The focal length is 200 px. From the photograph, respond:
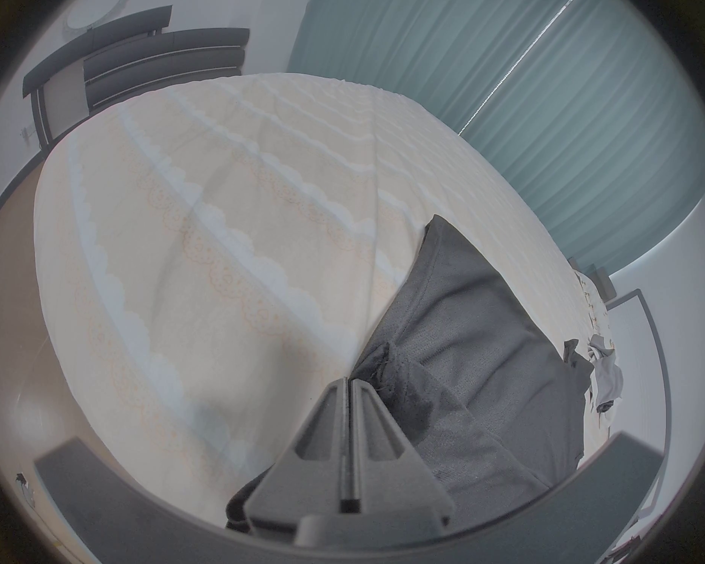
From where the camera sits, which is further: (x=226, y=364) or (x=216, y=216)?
(x=216, y=216)

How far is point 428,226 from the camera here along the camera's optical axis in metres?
0.187

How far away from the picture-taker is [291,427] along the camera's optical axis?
79mm

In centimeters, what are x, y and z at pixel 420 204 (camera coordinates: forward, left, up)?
(21.9, -8.1, 9.3)

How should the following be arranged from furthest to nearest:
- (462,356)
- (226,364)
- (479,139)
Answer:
(479,139) → (462,356) → (226,364)

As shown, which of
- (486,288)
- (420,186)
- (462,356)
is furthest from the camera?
(420,186)

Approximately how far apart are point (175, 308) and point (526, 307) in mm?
398

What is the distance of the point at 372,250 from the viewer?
14.7 centimetres

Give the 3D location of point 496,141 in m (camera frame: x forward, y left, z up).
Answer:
(0.956, -0.967, 0.942)

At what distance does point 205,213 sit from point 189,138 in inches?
4.51

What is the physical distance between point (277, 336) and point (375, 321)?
0.062 m

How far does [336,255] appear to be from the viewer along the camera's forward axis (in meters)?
0.133

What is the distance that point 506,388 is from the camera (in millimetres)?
140

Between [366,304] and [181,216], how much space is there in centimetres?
13.4

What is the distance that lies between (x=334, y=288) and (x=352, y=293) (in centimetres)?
1.2

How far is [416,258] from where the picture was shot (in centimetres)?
17.2

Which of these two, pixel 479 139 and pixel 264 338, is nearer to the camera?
pixel 264 338

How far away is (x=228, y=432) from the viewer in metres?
0.066

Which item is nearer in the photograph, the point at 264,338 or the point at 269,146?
the point at 264,338

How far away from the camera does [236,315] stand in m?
0.092

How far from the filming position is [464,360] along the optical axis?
0.440 ft

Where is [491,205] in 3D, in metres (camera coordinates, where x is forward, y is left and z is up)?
(0.381, -0.323, 0.176)

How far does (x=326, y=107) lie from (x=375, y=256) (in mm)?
331
